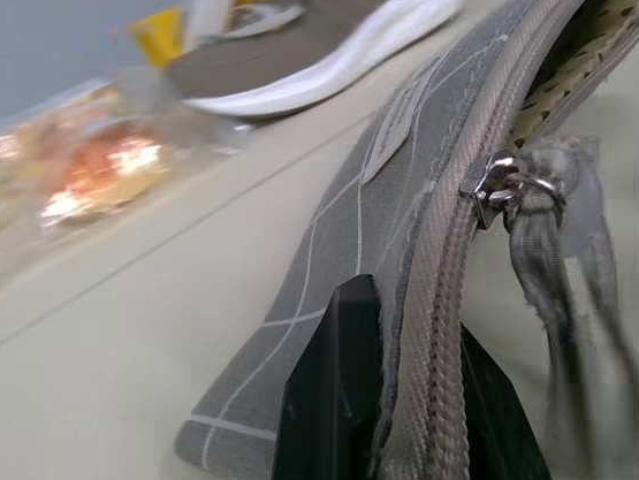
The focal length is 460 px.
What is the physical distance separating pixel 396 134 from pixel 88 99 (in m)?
0.320

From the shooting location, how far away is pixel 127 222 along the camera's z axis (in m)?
0.303

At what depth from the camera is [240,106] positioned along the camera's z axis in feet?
1.113

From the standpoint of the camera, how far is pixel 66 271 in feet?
0.911

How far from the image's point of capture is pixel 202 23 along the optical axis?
468 mm

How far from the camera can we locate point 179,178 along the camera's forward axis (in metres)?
0.325

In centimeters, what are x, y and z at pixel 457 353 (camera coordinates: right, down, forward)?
(1.9, 1.5, 6.1)

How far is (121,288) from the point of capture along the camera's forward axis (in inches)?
9.43

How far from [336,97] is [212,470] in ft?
0.964

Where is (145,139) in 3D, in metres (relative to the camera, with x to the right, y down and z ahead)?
(-0.119, -0.069, 0.319)

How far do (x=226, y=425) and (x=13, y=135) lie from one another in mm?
325

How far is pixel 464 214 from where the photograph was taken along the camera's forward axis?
0.220ft

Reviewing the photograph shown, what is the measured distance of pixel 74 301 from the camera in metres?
0.245

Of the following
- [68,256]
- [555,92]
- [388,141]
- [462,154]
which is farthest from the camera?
[68,256]

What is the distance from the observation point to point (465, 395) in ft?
0.197

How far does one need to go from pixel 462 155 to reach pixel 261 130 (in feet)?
0.968

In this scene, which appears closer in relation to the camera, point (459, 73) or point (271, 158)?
point (459, 73)

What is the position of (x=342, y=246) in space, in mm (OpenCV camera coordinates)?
(7, 2, 132)

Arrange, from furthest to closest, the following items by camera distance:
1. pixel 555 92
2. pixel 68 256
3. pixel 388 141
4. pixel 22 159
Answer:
pixel 22 159
pixel 68 256
pixel 388 141
pixel 555 92

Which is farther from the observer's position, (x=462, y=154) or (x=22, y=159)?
(x=22, y=159)

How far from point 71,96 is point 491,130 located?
0.381m

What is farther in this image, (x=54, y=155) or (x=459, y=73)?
(x=54, y=155)

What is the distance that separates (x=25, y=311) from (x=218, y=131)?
0.578 ft
